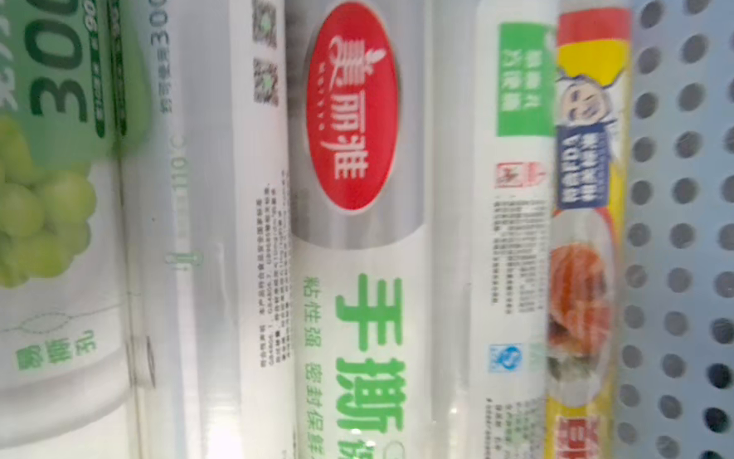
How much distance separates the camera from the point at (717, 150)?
It's 21 centimeters away.
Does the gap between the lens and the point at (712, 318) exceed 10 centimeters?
Yes.
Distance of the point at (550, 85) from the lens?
19 centimeters from the camera.
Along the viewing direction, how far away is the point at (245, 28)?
I'd say 14 centimeters.
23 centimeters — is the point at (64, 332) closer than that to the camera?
Yes.
